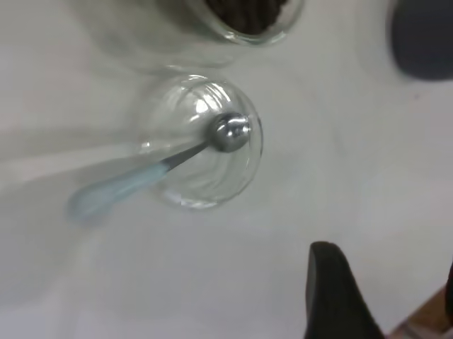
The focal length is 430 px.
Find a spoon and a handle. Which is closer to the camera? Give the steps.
Spoon: at (227, 134), depth ≈ 30.1 cm
Handle: at (96, 198), depth ≈ 24.3 cm
Compare the depths: 24.3 < 30.1
Closer: handle
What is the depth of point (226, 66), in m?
0.30
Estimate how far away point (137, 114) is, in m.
0.26
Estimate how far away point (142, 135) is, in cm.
26.0
